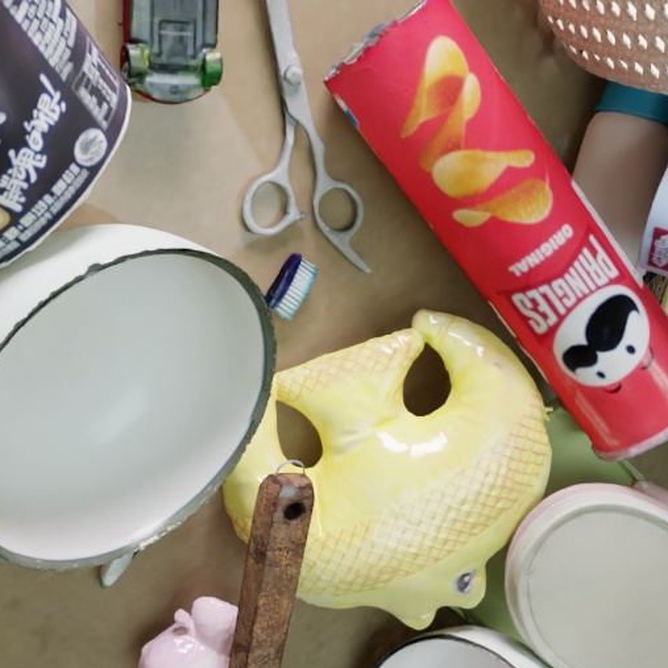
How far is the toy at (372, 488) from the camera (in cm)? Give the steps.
Opposite edges: (223, 484), (547, 484)
Real span across the view ≈ 16.3 cm
Span in pixels = 547 - 223 = 324 px
Focal length ≈ 1210 px
Depth = focal length · real span / span in pixels = 1210 · 16.3 / 324 = 60.9 cm
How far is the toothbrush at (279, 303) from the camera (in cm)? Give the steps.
Opposite edges: (306, 261), (111, 584)
Real span across the view ≈ 18.4 cm
Span in pixels = √((306 - 111)² + (584 - 261)²) = 377 px
Depth = focal length · real span / span in pixels = 1210 · 18.4 / 377 = 59.1 cm
